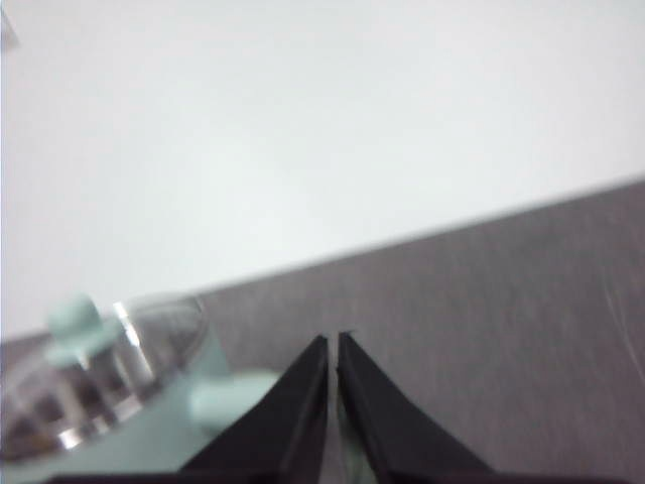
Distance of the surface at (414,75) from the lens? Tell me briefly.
Close to 677 millimetres.
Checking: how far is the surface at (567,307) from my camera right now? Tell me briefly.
454 millimetres, roughly.
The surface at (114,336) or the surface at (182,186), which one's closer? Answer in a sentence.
The surface at (114,336) is in front.
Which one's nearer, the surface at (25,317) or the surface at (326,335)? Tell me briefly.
The surface at (326,335), by the look of it.
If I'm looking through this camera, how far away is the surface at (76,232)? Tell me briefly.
Looks like 840 millimetres.
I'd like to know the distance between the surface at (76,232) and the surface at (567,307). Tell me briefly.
806 millimetres or so.
